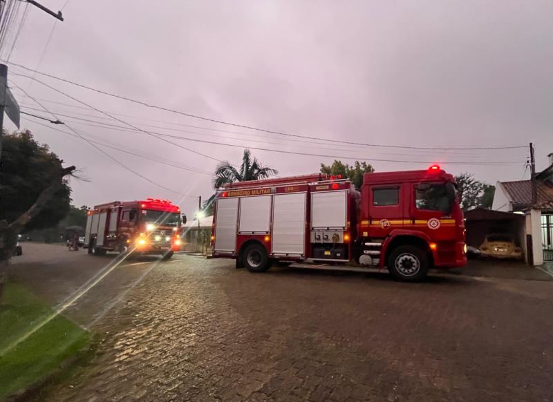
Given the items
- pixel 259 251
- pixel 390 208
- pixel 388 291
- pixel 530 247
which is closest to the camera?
pixel 388 291

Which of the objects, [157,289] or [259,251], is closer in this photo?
[157,289]

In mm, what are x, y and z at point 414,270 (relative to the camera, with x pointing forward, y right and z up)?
(9484, 3845, -1937)

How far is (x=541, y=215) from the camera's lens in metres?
15.4

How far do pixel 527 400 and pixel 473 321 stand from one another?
273cm

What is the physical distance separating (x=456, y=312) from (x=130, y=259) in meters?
16.4

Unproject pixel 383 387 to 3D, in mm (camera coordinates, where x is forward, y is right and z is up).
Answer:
(3324, 1050, -1827)

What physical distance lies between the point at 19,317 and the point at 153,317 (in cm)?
235

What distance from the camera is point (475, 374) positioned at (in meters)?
3.65

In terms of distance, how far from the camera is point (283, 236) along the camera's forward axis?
11.5 meters

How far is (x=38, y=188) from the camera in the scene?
1286cm

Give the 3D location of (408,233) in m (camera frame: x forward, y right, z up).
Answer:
(9.45, 3.66, -0.89)

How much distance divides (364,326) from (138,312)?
13.4 feet

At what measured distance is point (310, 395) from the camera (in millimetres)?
3174

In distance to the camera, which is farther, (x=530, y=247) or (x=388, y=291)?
(x=530, y=247)

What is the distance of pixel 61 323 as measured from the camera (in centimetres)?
563

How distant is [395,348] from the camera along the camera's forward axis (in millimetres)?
4371

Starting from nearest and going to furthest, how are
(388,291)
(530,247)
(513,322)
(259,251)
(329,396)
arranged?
(329,396)
(513,322)
(388,291)
(259,251)
(530,247)

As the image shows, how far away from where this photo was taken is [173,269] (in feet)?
42.5

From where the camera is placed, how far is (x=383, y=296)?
25.0 ft

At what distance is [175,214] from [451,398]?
1765 cm

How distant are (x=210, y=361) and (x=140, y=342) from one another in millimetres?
1329

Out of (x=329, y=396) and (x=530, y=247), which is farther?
(x=530, y=247)
